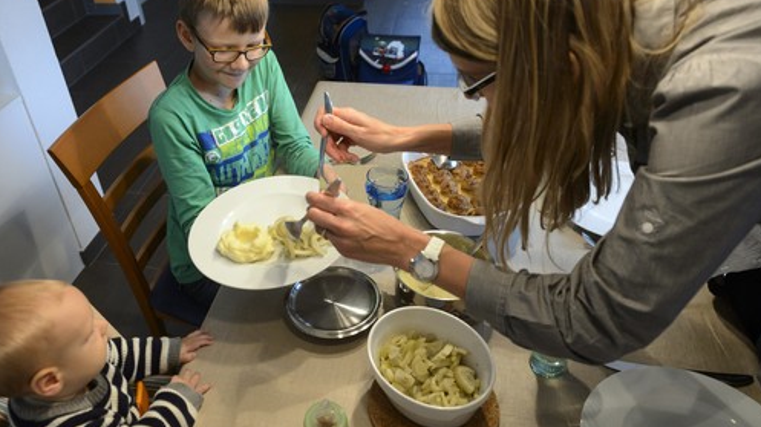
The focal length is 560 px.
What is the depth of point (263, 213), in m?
1.28
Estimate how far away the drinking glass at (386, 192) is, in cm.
135.7
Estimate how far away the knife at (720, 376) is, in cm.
101.2
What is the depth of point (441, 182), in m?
1.41
